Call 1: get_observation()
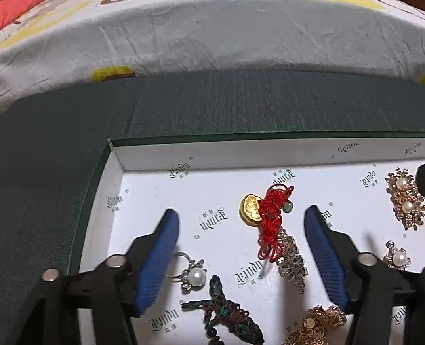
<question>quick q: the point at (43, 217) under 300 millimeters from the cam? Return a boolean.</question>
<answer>true</answer>
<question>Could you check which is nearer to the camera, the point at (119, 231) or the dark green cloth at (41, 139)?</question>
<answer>point at (119, 231)</answer>
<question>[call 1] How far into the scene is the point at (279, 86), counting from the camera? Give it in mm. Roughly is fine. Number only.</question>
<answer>273</answer>
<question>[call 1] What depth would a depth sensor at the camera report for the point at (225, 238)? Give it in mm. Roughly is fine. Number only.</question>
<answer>151</answer>
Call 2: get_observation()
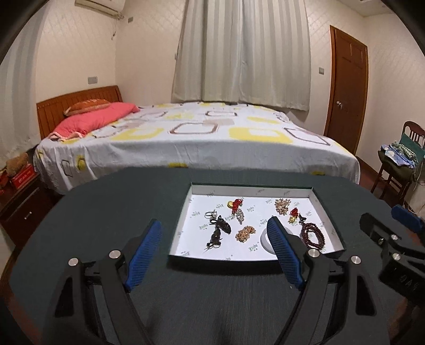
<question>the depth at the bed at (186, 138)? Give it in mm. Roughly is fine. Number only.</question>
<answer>625</answer>
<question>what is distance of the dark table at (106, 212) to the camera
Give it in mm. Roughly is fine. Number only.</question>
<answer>346</answer>
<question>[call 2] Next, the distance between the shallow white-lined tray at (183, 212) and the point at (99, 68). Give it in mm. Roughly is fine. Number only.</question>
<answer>2158</answer>
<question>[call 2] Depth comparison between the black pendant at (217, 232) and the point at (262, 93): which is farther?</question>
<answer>point at (262, 93)</answer>
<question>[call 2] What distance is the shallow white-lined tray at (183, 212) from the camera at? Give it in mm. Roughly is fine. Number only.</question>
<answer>352</answer>
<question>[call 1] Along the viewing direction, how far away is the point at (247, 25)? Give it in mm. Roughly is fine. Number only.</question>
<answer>283</answer>
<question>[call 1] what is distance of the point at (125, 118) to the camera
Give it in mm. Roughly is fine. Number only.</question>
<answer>251</answer>
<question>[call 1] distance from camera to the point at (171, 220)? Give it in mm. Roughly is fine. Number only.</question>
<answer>110</answer>
